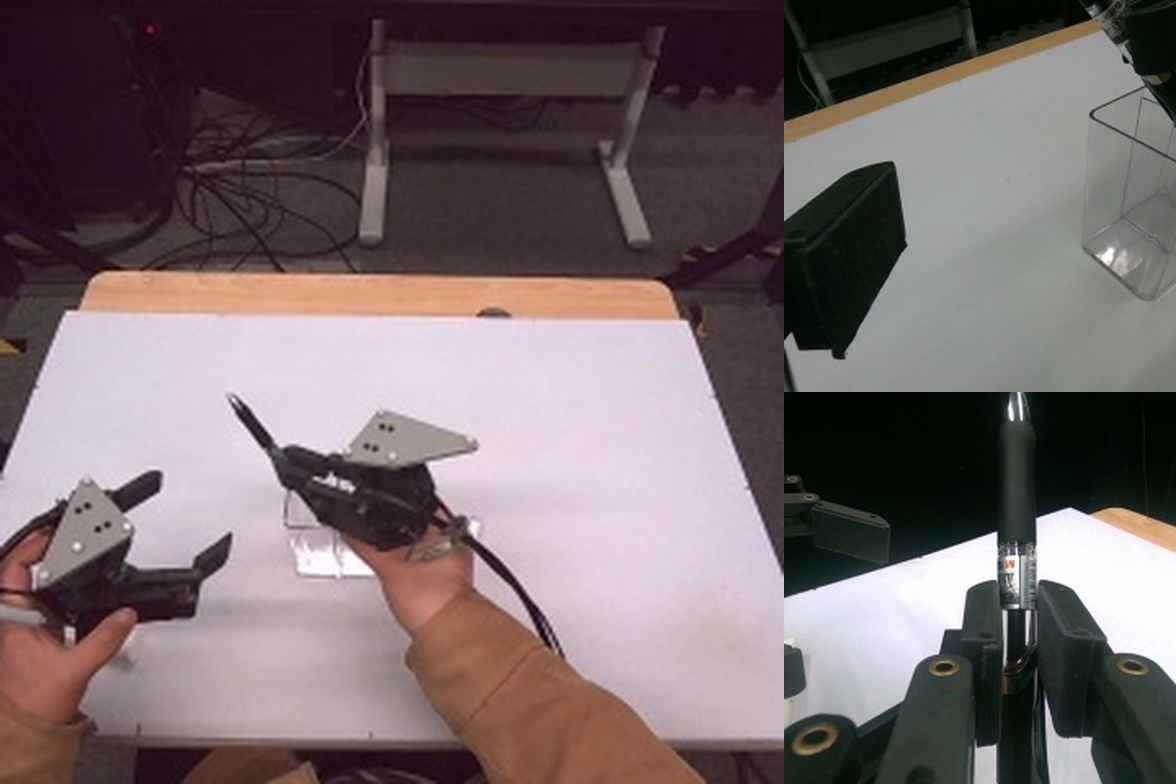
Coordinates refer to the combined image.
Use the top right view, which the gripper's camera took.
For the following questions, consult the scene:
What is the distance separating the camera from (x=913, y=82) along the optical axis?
0.53m

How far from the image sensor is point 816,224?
69 mm

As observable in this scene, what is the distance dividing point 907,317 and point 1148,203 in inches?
6.07

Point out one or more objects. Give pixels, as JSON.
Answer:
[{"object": "clear plastic box", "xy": [1160, 203]}]

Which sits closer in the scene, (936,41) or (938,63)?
(936,41)

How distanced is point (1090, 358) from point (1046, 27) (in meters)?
2.69

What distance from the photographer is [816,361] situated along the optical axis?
0.687ft

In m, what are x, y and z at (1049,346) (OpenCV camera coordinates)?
(0.038, 0.083, 0.191)

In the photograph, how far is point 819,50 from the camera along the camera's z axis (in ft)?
5.27

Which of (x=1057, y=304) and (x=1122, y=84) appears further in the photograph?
(x=1122, y=84)

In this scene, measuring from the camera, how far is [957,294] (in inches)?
8.91

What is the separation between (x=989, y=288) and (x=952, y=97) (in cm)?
27.4

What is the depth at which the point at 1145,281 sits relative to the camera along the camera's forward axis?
0.19m

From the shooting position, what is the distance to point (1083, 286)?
215 mm

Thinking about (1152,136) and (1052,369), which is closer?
(1052,369)

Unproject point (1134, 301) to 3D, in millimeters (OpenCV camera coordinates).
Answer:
(92, 63, 201)

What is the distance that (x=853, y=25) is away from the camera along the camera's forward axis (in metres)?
1.72

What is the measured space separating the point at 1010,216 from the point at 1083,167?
0.08 meters
